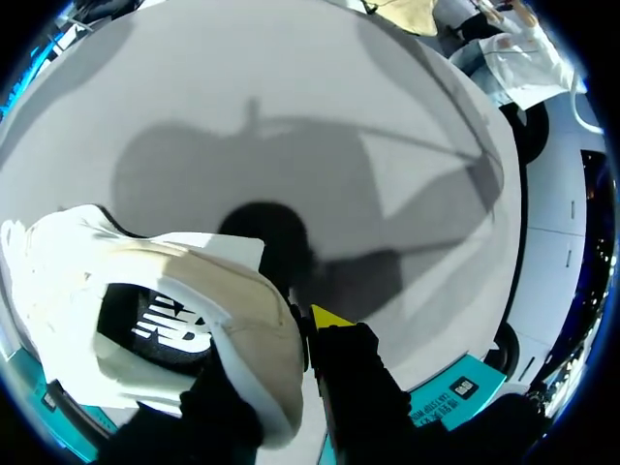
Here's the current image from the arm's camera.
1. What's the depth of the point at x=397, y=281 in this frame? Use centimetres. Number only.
19.6
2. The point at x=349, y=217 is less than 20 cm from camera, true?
yes
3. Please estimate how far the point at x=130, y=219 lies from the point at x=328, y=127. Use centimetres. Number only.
18.6
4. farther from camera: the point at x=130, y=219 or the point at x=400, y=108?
point at x=400, y=108
